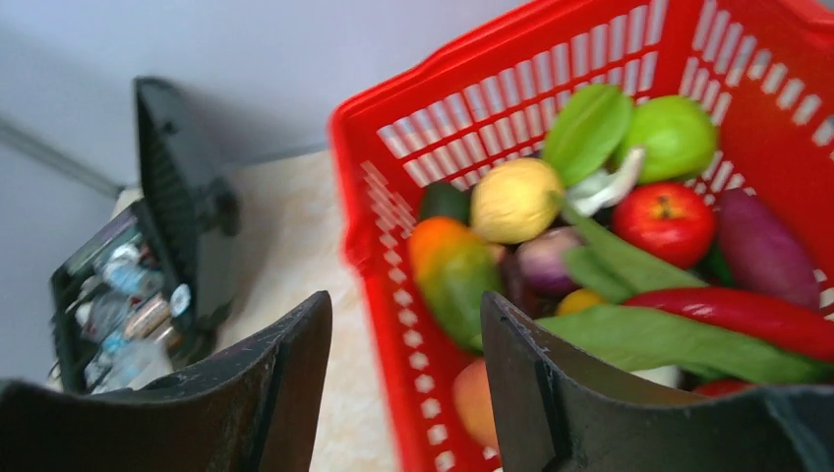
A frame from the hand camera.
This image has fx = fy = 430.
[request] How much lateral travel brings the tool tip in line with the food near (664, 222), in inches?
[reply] 7.9 inches to the right or so.
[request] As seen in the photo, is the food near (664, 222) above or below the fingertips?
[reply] In the photo, the food near (664, 222) is above the fingertips.
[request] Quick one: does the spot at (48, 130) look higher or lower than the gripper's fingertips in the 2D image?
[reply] In the 2D image, the spot at (48, 130) appears higher than the gripper's fingertips.
